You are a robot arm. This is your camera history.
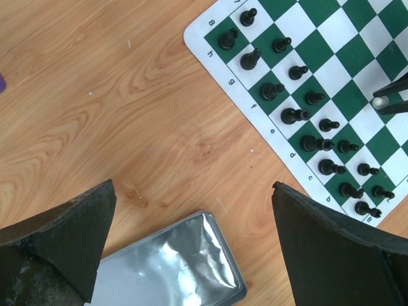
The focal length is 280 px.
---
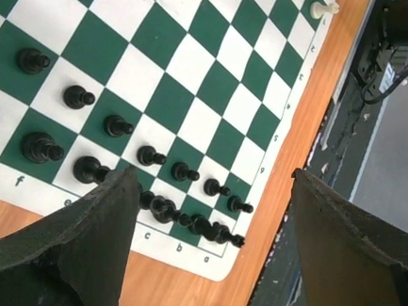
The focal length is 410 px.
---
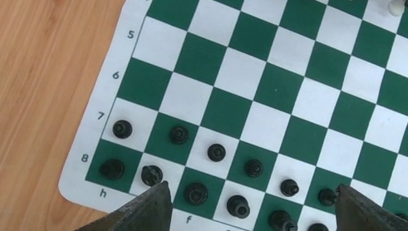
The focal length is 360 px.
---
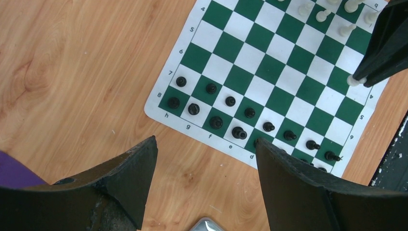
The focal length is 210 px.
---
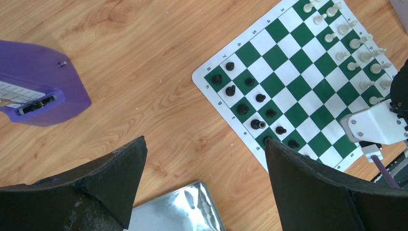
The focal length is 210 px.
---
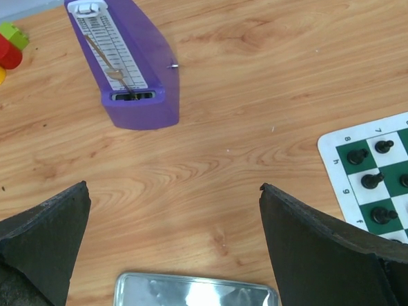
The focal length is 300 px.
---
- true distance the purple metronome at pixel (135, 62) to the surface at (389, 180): 323 mm
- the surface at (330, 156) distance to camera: 383 mm
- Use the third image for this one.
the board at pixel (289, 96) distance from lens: 324 mm
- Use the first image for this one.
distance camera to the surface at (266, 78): 313 mm
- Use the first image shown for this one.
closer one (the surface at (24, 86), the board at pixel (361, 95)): the surface at (24, 86)
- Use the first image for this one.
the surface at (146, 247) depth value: 297 mm
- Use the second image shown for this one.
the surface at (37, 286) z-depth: 65 mm
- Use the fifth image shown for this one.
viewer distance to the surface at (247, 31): 390 mm
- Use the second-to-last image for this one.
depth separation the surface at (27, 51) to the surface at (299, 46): 133 mm
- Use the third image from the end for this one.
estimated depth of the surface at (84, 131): 321 mm
